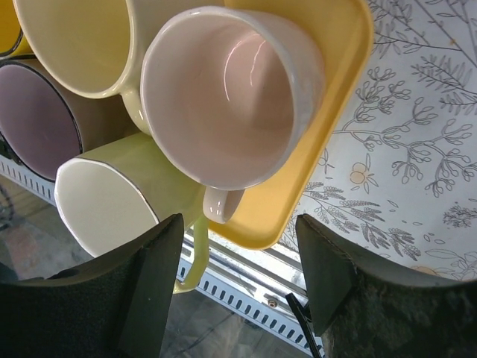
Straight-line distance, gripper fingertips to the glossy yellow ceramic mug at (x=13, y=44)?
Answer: approximately 7 inches
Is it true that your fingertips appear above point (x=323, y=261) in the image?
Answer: yes
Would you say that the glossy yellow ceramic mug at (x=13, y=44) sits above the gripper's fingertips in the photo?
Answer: yes
